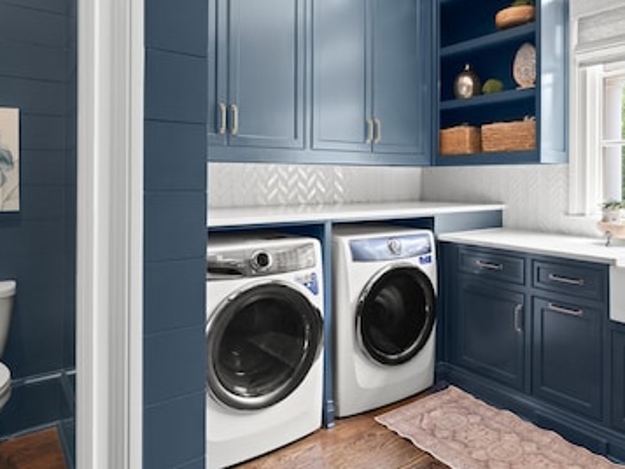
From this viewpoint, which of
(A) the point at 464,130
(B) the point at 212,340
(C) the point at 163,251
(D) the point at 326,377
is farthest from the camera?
(A) the point at 464,130

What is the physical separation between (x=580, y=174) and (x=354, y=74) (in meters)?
1.45

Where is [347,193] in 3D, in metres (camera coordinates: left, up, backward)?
(-0.25, 0.29, -3.40)

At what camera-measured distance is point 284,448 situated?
2.39m

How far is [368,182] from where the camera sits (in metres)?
3.46

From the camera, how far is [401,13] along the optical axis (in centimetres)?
308

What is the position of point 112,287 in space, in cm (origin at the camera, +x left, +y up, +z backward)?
(50, -13, -140)

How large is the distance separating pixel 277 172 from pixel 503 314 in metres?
1.55

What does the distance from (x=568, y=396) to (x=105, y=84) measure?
2.25m

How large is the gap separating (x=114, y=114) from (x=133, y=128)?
0.06 metres

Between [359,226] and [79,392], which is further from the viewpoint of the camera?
[359,226]

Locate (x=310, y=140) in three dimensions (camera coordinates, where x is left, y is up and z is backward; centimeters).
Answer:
(0, 54, -284)

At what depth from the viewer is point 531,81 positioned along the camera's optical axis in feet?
9.07

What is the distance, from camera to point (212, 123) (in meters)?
2.54

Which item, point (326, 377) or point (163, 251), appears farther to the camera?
point (326, 377)

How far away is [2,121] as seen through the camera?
95.7 inches

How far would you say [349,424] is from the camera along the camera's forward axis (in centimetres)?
257

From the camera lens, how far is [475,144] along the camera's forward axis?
10.1 feet

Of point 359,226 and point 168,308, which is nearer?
point 168,308

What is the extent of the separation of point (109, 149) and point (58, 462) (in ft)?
5.57

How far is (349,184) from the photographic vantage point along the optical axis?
11.1ft

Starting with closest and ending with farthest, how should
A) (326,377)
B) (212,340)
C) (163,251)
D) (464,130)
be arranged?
(163,251) < (212,340) < (326,377) < (464,130)

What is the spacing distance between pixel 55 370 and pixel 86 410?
143 cm
